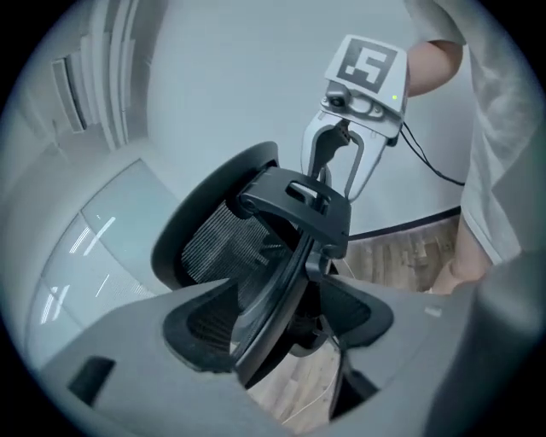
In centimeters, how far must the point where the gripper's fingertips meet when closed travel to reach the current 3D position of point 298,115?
79.6

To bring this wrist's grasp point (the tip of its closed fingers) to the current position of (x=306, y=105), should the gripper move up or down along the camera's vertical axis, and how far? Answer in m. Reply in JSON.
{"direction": "up", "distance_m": 0.643}

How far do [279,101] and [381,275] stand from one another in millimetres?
1269

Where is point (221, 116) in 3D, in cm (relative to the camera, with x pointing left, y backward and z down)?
(39.3, -75.5, -73.6)

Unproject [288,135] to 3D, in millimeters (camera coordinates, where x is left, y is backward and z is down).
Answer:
(-81, -700, -498)

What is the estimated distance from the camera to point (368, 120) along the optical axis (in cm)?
11.2

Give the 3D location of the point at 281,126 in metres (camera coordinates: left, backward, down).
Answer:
(-0.035, -0.681, -0.547)

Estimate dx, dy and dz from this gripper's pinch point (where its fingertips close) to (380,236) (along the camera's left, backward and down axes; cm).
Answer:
(-85.9, -77.9, 10.8)

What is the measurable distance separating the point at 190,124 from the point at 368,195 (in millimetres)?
1580

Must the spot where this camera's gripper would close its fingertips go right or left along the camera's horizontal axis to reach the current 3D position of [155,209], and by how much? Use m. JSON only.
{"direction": "left", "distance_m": 1.513}

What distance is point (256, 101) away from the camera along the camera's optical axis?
614 mm

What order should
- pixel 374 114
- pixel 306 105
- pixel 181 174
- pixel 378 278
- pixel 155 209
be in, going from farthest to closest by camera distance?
pixel 181 174 > pixel 155 209 > pixel 378 278 > pixel 306 105 > pixel 374 114

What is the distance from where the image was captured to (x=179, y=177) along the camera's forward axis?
5.020 feet

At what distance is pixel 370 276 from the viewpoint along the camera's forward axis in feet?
2.468

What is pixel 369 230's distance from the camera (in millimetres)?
937

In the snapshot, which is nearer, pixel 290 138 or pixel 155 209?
pixel 290 138

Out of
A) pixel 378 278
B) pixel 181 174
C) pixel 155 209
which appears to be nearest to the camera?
pixel 378 278

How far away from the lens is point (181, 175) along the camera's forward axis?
5.058ft

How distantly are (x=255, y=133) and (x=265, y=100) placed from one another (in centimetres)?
22.6

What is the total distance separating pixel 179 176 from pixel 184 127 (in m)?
0.823

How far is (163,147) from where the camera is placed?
127.2 centimetres

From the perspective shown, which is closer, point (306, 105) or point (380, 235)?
point (306, 105)

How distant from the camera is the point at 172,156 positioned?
1.328 metres

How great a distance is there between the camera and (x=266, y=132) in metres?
0.740

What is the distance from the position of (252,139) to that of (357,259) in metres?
1.221

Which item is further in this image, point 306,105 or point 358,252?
point 358,252

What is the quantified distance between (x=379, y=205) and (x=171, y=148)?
7.327 ft
